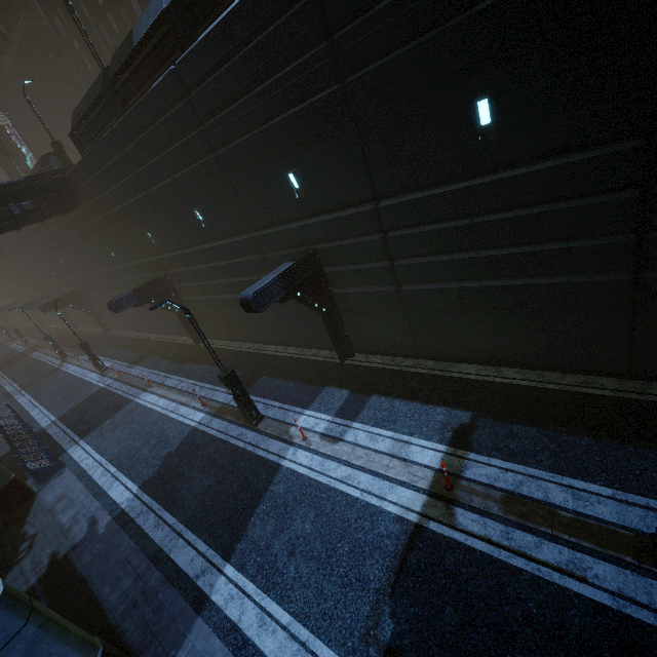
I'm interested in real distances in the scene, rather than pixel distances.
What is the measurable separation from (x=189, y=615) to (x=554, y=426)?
32.3 ft

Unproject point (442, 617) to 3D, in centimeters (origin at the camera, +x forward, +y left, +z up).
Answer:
(597, -208, -525)

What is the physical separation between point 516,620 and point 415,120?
10582 mm

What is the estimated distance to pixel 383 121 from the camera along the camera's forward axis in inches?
341

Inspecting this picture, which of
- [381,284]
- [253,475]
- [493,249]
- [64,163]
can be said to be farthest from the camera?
[64,163]

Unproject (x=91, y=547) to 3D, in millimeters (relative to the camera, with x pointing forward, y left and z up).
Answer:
(10164, 7321, -6781)

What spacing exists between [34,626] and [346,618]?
17.6ft

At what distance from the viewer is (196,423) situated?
1398 centimetres

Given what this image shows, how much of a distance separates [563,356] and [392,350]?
5629 mm

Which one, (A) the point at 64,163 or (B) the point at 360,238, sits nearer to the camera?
(B) the point at 360,238

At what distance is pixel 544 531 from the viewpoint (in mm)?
6531

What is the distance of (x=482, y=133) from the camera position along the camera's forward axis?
25.0ft

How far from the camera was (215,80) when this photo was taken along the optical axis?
34.4ft

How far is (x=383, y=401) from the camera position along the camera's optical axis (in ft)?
36.8

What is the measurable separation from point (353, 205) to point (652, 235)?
7.42 m

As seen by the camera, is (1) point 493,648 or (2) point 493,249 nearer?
(1) point 493,648

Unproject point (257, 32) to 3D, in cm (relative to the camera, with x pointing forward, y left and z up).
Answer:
(901, 196, 812)

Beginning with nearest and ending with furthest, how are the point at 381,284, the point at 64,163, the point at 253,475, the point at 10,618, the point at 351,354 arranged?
the point at 10,618
the point at 253,475
the point at 381,284
the point at 351,354
the point at 64,163

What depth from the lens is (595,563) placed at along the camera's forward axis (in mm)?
5902

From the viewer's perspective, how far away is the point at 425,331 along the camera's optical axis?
1179 centimetres

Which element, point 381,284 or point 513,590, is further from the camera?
point 381,284

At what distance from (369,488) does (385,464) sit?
2.60ft

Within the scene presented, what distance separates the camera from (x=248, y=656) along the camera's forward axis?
6465mm
